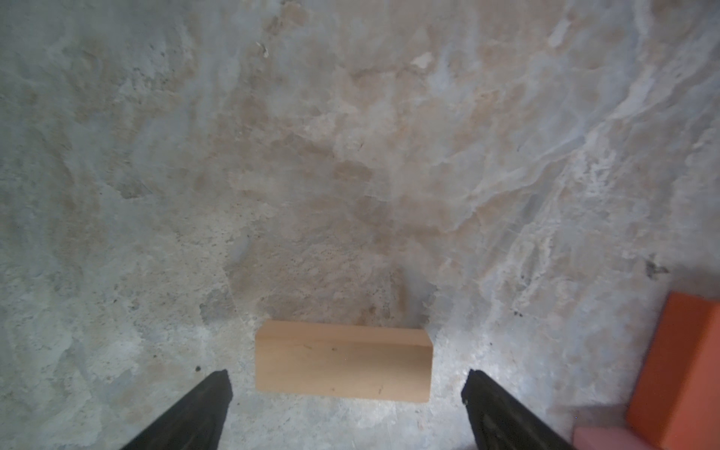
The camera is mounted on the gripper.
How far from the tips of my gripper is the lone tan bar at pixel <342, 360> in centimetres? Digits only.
1.3

